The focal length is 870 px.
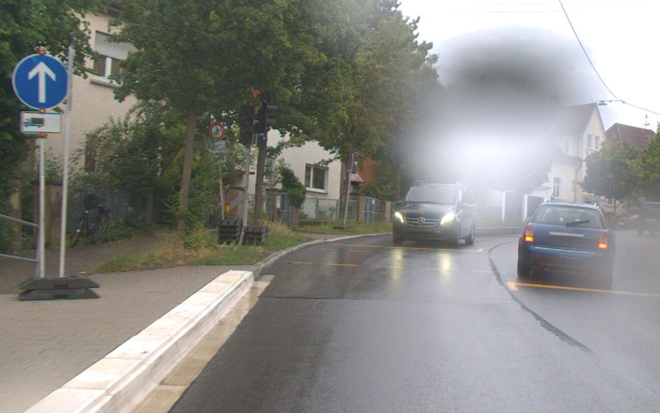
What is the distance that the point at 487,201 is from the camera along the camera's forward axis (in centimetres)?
6088

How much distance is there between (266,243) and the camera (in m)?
19.0

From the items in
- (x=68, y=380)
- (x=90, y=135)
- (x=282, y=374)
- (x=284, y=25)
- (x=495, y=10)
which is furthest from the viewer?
(x=90, y=135)

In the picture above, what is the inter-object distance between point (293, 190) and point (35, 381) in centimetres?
3091

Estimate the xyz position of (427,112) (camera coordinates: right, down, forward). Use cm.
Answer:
(418, -382, 3717)

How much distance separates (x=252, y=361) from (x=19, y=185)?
1195 cm

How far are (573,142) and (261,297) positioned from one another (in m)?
63.7

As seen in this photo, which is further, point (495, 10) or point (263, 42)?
point (495, 10)

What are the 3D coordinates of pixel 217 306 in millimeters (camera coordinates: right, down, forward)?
(-1238, 1051, 9825)

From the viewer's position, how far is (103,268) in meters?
15.2

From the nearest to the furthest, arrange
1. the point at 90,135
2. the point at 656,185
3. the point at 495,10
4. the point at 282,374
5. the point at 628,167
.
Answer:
the point at 282,374
the point at 495,10
the point at 90,135
the point at 628,167
the point at 656,185

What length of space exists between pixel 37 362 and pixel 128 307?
2.83 metres

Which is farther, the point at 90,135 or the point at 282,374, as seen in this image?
the point at 90,135

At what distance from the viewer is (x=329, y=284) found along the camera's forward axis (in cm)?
1322

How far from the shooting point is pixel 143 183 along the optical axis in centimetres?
2401

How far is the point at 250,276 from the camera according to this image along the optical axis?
12891 millimetres

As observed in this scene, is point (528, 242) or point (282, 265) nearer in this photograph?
point (528, 242)

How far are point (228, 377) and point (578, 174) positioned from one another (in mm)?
68278

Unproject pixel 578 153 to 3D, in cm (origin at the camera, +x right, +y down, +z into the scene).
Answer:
(2080, -417, 7167)

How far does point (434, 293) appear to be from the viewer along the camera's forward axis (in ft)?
41.0

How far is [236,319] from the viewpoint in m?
9.95

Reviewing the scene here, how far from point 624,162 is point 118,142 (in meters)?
48.6

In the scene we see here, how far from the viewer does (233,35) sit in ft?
48.4
